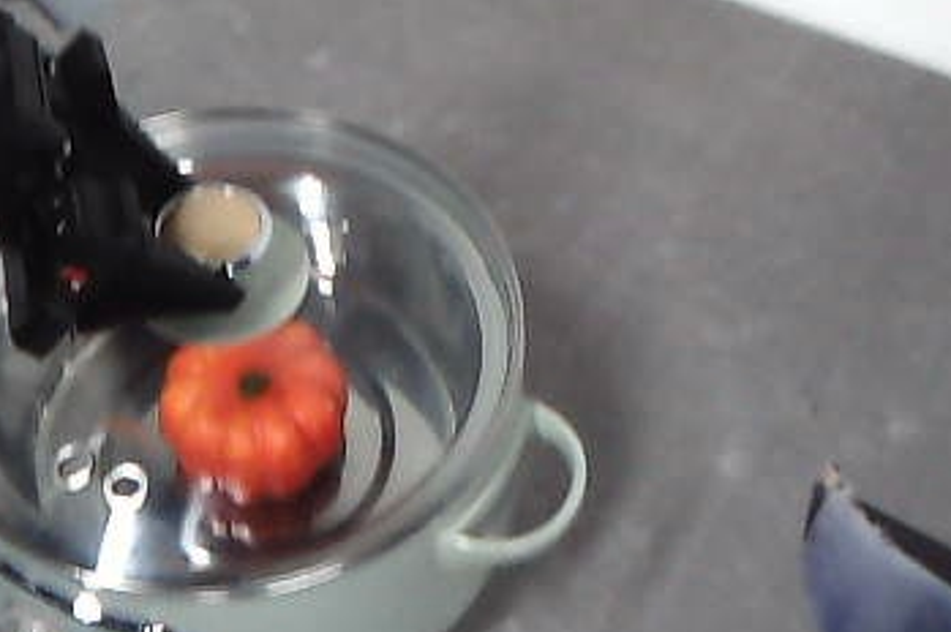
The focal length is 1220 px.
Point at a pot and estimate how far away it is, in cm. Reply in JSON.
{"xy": [145, 592], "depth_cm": 42.0}
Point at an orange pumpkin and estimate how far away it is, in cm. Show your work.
Position in the image: (254, 409)
Edge pixels: (167, 438), (347, 397)
Apparent size = sqrt((347 - 167)^2 + (438 - 397)^2) = 185 px
Actual size ≈ 7.9 cm
Distance = focal length * actual size / apparent size = 1220 * 7.9 / 185 = 52.1 cm
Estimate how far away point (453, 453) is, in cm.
46.4
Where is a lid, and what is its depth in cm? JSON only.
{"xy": [53, 450], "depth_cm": 56.3}
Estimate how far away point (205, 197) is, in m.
0.460
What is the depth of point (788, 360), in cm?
64.5
